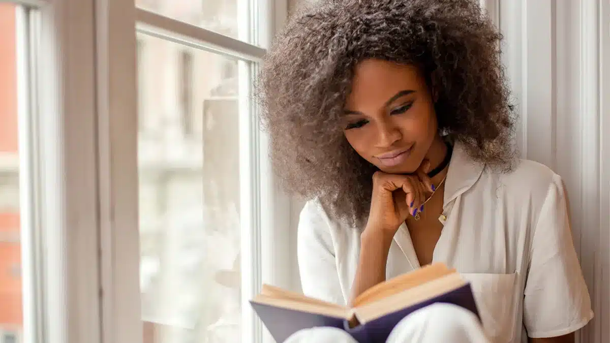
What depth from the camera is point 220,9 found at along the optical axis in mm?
1173

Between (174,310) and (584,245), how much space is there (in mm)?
884

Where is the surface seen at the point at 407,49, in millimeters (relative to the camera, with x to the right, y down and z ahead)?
(164, -197, 869)

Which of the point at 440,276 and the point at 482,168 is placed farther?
the point at 482,168

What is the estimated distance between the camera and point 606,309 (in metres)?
1.17

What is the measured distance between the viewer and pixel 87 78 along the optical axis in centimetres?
78

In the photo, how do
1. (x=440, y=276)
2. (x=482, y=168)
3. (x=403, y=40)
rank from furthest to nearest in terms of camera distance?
(x=482, y=168), (x=403, y=40), (x=440, y=276)

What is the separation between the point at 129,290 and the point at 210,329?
0.35 meters

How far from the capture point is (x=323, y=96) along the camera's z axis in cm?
89

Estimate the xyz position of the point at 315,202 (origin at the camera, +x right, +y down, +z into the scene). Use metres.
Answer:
(0.02, 0.06, 1.12)

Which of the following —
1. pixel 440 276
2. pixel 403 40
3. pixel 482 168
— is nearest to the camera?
pixel 440 276

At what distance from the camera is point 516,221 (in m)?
1.01

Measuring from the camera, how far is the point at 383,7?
89cm

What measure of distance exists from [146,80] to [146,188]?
191 millimetres

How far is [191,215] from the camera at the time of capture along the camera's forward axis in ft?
3.56

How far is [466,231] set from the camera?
3.35 feet

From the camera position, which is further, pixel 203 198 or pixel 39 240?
pixel 203 198

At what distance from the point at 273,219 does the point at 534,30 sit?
28.7 inches

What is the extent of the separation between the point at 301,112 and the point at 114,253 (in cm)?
38

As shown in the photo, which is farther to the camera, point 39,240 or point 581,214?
point 581,214

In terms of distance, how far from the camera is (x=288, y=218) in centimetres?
136

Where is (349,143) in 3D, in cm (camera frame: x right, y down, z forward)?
(9, -6, 105)

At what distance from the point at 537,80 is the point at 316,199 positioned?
56 cm
